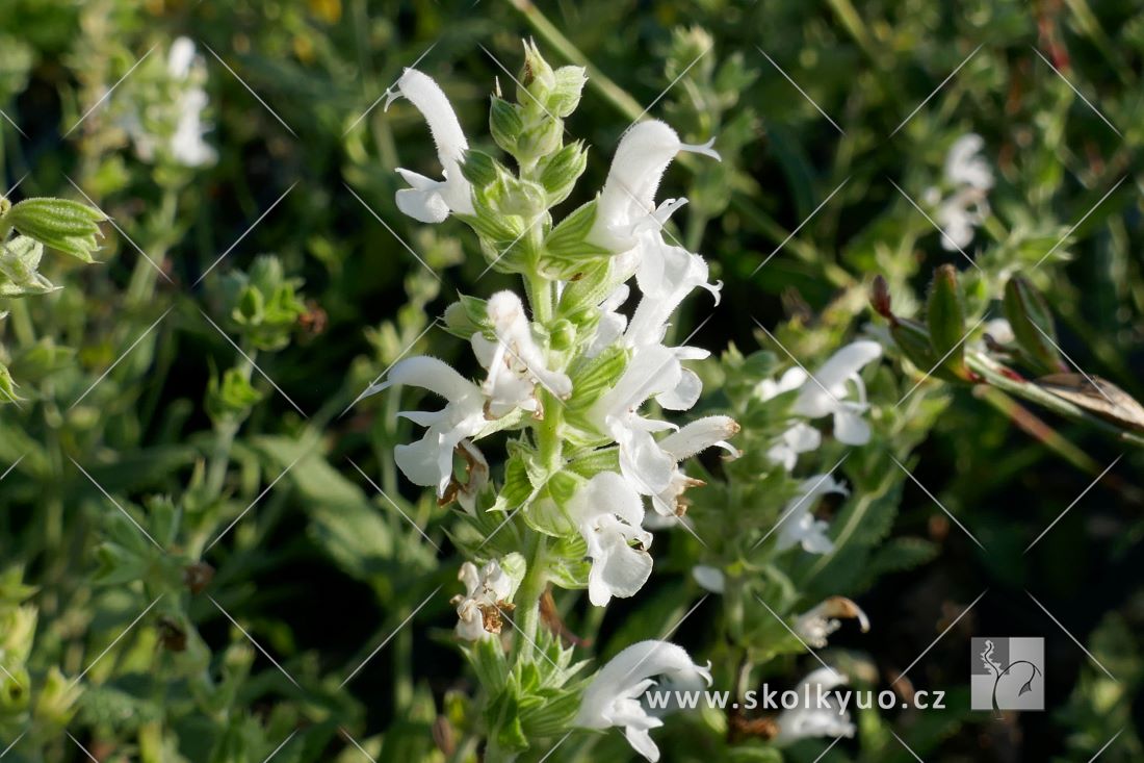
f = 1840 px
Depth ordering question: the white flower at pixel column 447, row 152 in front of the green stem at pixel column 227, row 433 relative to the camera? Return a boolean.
True
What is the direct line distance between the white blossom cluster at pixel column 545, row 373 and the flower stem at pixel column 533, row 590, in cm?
2.7
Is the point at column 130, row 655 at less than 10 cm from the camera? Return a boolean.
False
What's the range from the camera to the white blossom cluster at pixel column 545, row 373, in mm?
186
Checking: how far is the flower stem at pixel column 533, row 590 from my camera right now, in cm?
19.9
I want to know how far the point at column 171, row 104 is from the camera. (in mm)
319
